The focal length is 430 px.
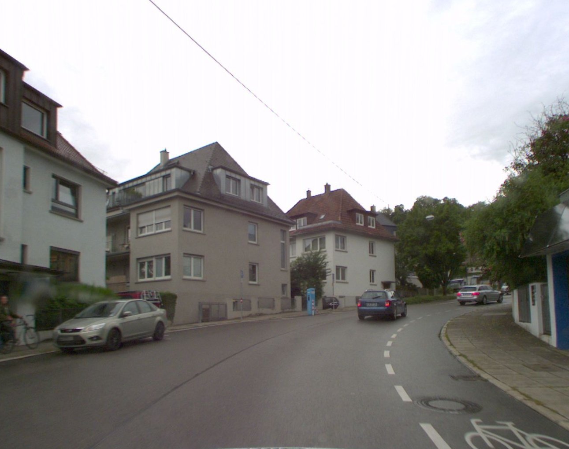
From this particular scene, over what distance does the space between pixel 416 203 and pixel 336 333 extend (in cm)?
3943

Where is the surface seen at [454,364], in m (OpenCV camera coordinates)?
(3.42, 2.82, 8.56)

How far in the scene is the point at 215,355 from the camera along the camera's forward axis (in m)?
9.47

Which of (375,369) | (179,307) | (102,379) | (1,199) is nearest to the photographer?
(102,379)

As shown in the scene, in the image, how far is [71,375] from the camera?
25.4 feet

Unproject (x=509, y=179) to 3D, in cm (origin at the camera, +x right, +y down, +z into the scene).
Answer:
(628, -119, 1266)

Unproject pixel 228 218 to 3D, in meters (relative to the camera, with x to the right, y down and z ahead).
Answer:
(-4.01, -0.32, 30.08)

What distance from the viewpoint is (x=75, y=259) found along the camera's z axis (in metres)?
18.5

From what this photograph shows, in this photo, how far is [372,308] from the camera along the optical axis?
62.6 feet

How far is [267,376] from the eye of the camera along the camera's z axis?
7.15 metres

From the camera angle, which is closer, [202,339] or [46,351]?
[46,351]

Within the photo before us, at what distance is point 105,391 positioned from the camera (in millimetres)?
6219

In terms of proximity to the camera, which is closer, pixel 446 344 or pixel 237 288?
pixel 446 344

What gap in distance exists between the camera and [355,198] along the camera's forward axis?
48.7 metres

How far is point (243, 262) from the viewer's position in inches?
1204

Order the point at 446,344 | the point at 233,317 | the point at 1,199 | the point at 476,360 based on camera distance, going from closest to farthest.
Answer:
the point at 476,360
the point at 446,344
the point at 1,199
the point at 233,317

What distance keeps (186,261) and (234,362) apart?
1874 centimetres

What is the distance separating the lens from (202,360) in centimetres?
896

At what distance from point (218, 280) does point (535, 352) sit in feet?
69.9

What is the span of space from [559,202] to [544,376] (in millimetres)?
6013

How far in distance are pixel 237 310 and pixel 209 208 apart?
6.97m

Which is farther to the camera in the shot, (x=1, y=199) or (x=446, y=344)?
(x=1, y=199)

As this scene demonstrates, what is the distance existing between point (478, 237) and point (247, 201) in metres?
21.3
